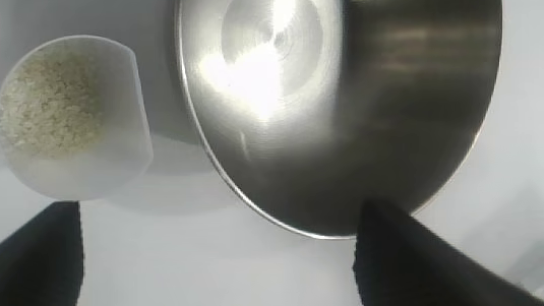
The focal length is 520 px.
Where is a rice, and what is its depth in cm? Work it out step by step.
Position in the image: (50, 117)
Edges: (50, 48), (50, 158)
Apparent size = 158 - 48 = 110 px
True size ≈ 6.3 cm
Distance = focal length · true size / apparent size = 520 · 6.3 / 110 = 29.8 cm
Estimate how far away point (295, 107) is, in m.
0.356
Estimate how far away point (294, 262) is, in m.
0.395
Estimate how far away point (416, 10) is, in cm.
33.6
